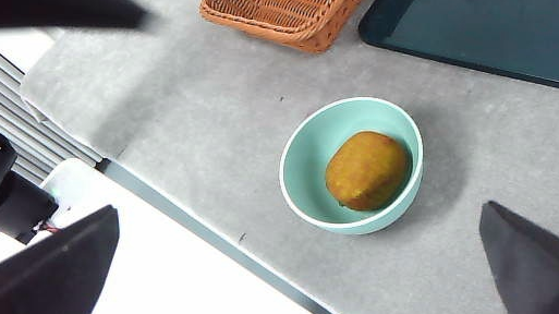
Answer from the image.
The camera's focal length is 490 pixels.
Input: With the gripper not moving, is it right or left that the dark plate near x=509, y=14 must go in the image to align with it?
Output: Left
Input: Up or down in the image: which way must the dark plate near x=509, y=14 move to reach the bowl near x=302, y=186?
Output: Down
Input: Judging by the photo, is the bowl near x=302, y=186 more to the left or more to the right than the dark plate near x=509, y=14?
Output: Left
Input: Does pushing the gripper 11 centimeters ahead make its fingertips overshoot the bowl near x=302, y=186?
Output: No
